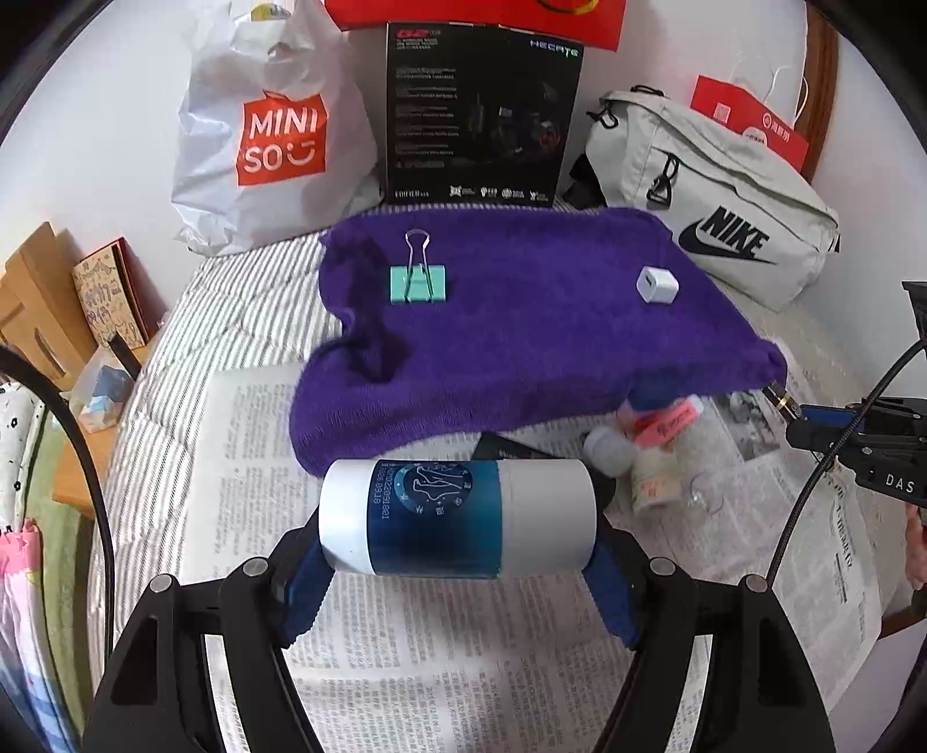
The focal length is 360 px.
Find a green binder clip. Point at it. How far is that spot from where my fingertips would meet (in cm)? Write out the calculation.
Where the fingertips would meet: at (457, 495), depth ≈ 13.1 cm
Green binder clip: at (413, 283), depth ≈ 25.5 cm
Ahead = object depth - fingertip depth = 25.5 - 13.1 = 12.4 cm
Right of the fingertips ≈ -3.3 cm
Down from the fingertips ≈ -12.3 cm
Straight-line distance = sqrt(ahead^2 + right^2 + down^2) = sqrt(12.4^2 + (-3.3)^2 + (-12.3)^2) = 17.8 cm
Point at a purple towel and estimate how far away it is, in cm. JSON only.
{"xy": [542, 331], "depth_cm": 24.9}
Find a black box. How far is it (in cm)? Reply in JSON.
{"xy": [478, 100], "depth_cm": 27.8}
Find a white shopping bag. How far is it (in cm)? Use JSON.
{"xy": [278, 147], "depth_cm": 22.3}
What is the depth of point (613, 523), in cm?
17.3
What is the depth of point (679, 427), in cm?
19.9
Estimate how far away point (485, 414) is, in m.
0.190
